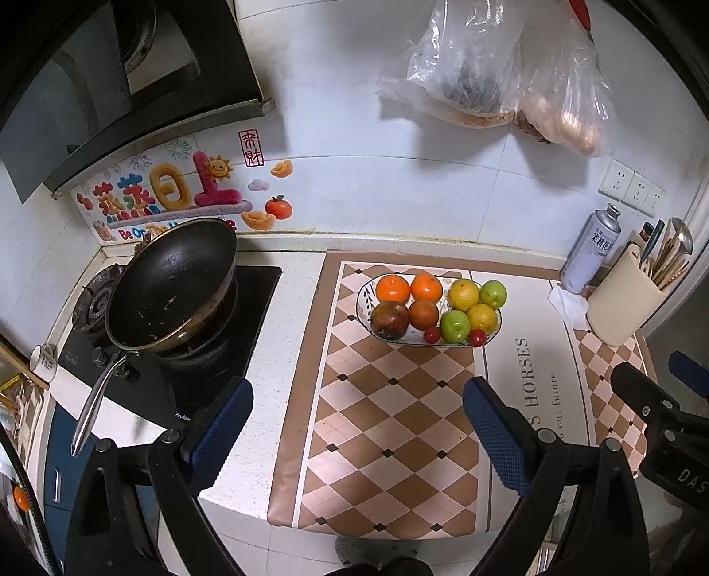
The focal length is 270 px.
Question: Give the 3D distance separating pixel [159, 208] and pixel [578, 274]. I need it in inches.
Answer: ~42.3 in.

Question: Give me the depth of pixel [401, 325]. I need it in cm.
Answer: ~43.7 cm.

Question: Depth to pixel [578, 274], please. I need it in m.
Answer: ~0.494 m.

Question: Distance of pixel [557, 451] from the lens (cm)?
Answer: ~5.8 cm.

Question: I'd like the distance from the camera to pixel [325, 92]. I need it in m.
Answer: ~0.350 m.

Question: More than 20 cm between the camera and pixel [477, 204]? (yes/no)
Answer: Yes.

